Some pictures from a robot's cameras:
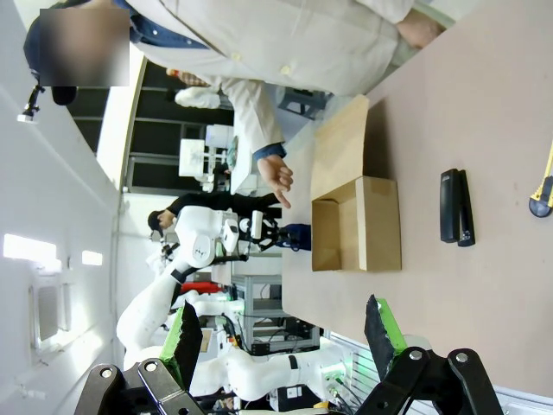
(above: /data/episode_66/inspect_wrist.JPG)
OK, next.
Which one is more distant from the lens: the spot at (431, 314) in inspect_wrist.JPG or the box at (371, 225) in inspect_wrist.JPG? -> The box at (371, 225) in inspect_wrist.JPG is more distant.
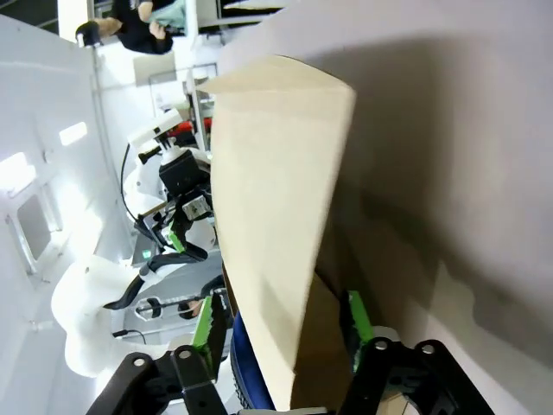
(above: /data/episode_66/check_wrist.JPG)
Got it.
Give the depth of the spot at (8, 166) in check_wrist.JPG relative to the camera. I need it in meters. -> Around 1.96 m.
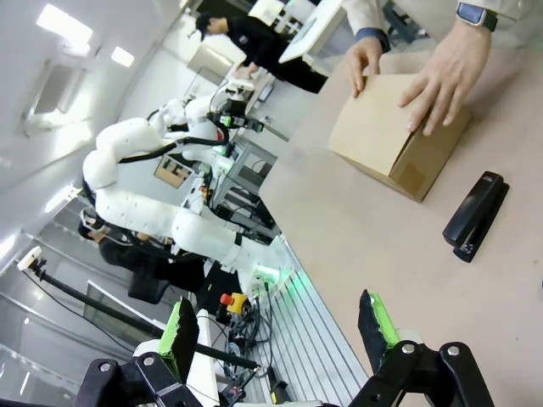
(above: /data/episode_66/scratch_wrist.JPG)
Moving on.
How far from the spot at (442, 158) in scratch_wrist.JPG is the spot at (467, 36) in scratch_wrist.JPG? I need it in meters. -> My estimate is 0.20 m.
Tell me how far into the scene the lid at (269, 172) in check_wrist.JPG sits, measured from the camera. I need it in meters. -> Roughly 0.15 m from the viewpoint.
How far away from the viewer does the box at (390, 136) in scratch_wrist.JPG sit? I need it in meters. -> It's 0.46 m away.
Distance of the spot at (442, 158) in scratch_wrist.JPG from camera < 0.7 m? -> Yep.
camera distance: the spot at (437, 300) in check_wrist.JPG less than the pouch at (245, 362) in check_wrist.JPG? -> Yep.
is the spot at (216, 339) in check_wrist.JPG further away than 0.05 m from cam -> Yep.
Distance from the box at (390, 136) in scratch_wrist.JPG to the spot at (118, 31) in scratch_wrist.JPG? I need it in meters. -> roughly 3.95 m
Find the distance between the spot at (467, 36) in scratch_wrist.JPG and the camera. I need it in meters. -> About 0.32 m.
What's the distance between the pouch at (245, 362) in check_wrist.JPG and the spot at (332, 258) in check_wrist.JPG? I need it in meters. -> 0.13 m or so.
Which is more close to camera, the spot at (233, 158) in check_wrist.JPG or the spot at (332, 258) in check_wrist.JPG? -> Pretty sure it's the spot at (233, 158) in check_wrist.JPG.
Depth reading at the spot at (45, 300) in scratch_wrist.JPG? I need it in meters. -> About 2.94 m from the camera.
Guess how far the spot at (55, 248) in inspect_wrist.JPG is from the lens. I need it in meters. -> About 2.69 m from the camera.
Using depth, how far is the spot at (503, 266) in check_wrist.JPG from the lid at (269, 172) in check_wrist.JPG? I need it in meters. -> ~0.11 m
